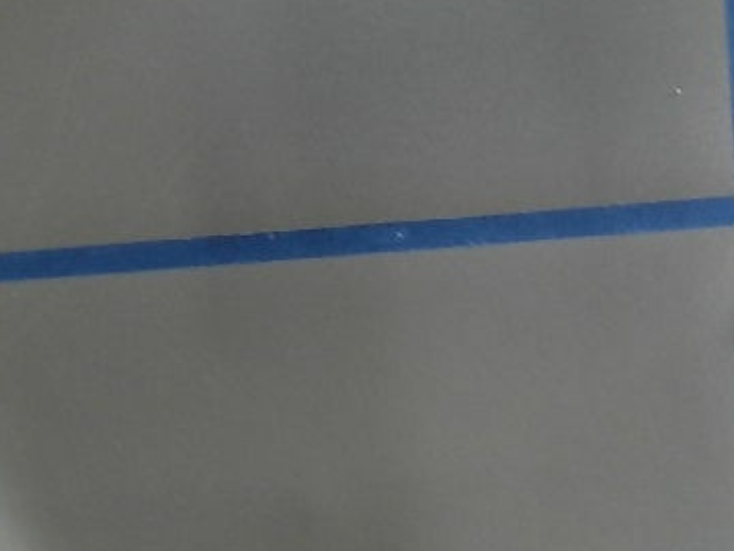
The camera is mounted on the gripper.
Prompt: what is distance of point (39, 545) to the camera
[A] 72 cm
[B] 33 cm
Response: [B] 33 cm

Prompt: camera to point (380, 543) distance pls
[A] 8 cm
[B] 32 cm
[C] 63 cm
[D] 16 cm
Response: [B] 32 cm

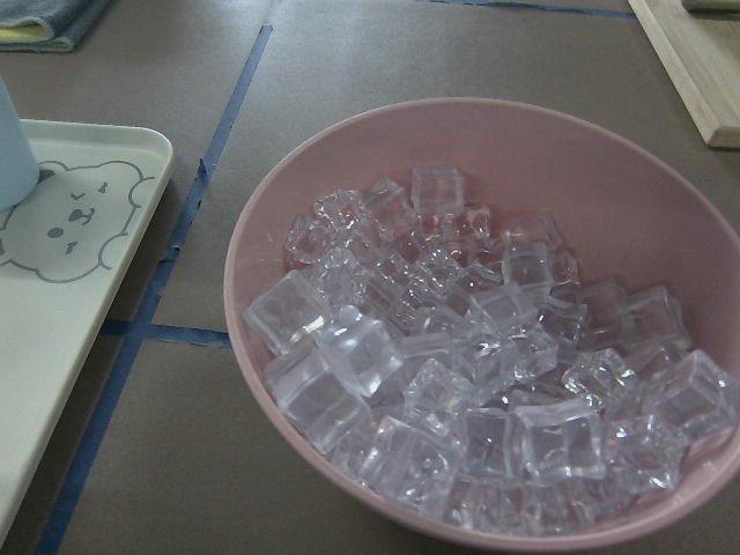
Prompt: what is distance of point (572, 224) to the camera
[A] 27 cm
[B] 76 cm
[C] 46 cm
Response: [A] 27 cm

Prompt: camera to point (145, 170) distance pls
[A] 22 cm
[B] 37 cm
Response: [B] 37 cm

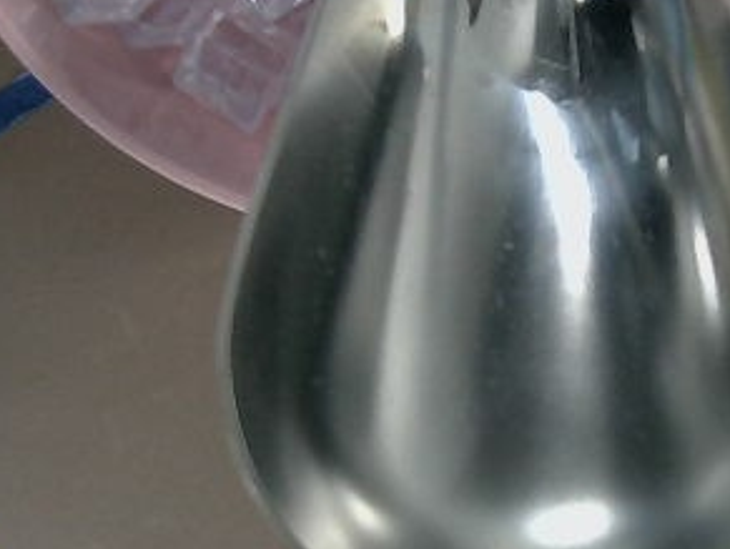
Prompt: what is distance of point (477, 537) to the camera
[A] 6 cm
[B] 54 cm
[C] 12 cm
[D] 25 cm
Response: [C] 12 cm

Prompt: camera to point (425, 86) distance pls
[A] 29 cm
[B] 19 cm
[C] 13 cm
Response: [C] 13 cm

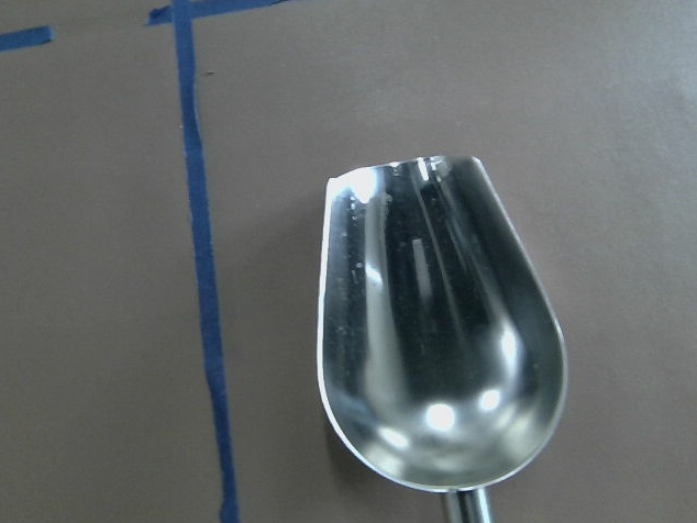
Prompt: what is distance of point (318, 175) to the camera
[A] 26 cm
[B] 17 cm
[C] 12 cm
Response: [A] 26 cm

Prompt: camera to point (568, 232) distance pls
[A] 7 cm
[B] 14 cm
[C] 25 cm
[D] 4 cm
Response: [C] 25 cm

